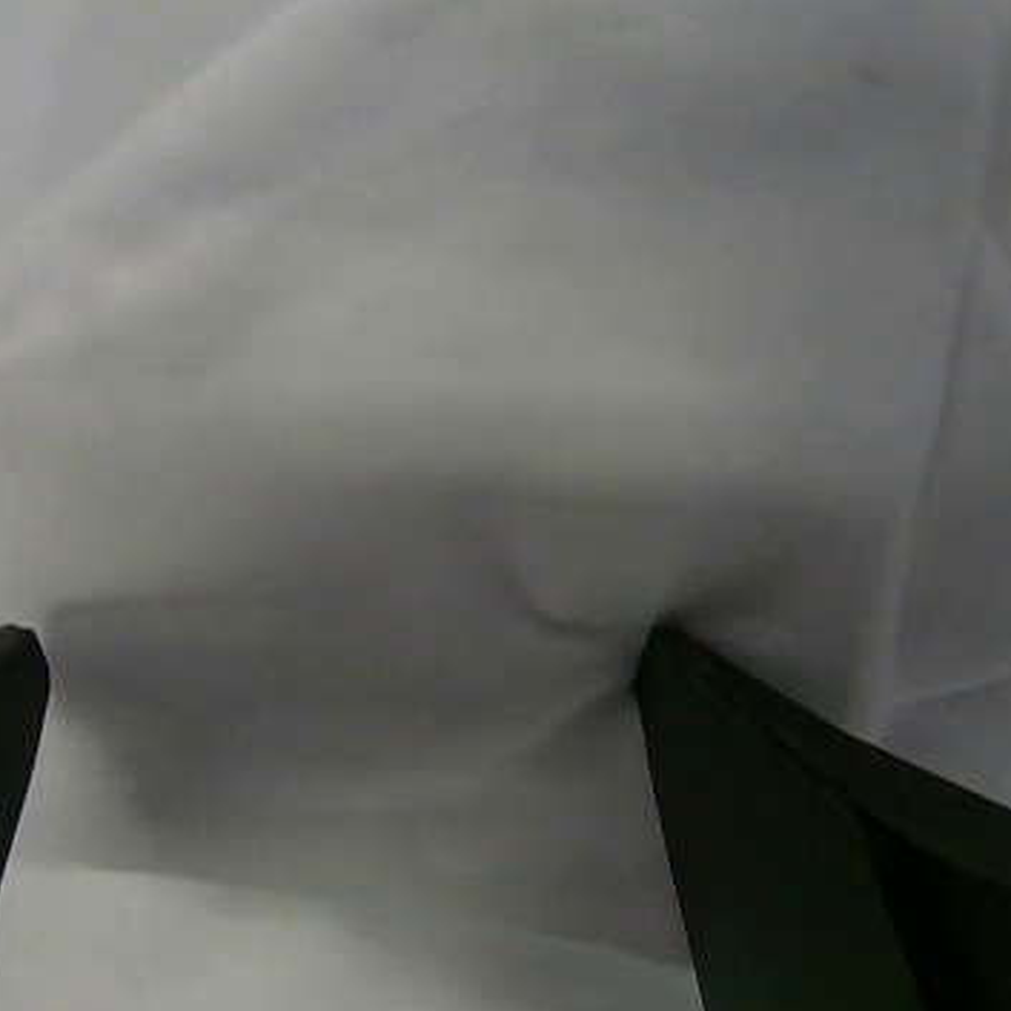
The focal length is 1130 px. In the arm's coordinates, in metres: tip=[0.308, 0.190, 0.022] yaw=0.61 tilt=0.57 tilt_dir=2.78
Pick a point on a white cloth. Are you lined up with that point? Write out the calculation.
White cloth: at (327, 276)
Where the gripper would land: (366, 631)
Offset right in the image ≈ -0.005 m
Offset up in the image ≈ 0.049 m
Image right, in the arm's axes = (cos(yaw), sin(yaw)) = (cos(0.61), sin(0.61)) = (0.820, 0.573)
Image up, in the arm's axes = (-sin(yaw), cos(yaw)) = (-0.573, 0.820)
Move = offset right × image right + offset up × image up = -0.005 × (0.820, 0.573) + 0.049 × (-0.573, 0.820) = (-0.032, 0.037) m
Target = tip + move = (0.308, 0.190) + (-0.032, 0.037) = (0.276, 0.227) m
Length of the move = √((-0.032)² + 0.037²) = 0.049 m
Lined up (within 0.02 m)? 0.049 ≥ 0.02, so no
